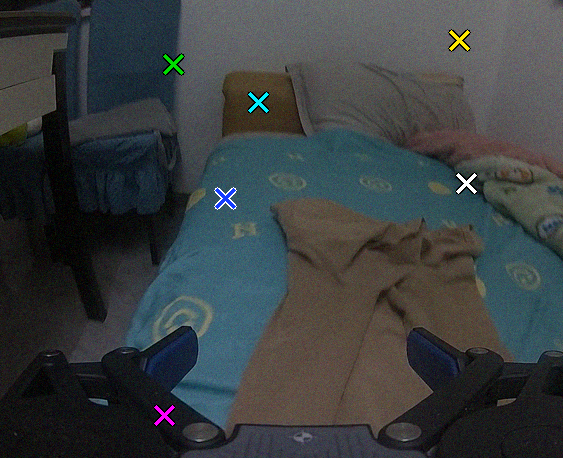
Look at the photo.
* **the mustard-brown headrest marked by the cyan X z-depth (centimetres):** 109.0
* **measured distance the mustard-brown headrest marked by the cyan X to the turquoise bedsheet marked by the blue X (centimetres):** 58.4
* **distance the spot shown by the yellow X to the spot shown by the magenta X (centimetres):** 152.0
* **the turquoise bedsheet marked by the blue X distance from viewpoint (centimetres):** 63.1
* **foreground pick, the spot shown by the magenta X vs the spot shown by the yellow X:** spot shown by the magenta X
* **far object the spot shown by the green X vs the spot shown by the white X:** spot shown by the green X
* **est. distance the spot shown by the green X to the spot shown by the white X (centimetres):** 106.3
